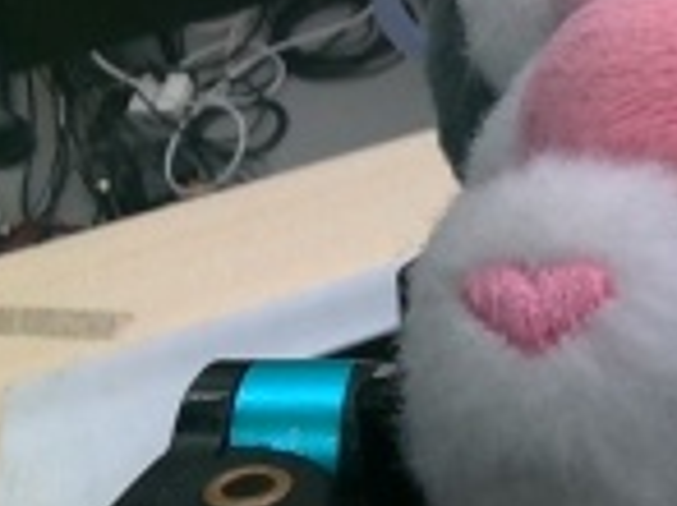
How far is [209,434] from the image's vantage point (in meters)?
0.087

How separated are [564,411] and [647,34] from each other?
0.024 m

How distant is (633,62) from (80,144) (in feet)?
4.821

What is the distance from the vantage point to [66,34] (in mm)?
172

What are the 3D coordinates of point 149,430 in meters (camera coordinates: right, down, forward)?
(-0.058, 0.057, 0.344)

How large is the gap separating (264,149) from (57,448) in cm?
111.6

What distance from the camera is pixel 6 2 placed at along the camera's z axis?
0.550 ft

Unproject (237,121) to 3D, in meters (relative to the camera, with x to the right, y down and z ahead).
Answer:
(-0.132, -0.183, 1.474)

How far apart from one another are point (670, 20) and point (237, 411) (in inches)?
1.94

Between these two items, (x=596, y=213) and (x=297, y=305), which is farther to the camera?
(x=297, y=305)

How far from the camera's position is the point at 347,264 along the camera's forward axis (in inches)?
15.42

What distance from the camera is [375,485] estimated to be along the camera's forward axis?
0.278 feet

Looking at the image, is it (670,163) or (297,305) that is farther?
(297,305)

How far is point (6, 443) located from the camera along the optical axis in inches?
13.90

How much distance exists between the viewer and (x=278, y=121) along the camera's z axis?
4.842 feet

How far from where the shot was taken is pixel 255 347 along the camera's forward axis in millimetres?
357

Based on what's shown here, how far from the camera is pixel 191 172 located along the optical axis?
142.4cm

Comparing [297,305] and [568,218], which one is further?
[297,305]

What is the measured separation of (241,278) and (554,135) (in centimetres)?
34.1

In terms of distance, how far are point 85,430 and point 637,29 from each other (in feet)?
1.025

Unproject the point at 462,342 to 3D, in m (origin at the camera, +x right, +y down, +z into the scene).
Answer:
(0.008, 0.005, 0.060)
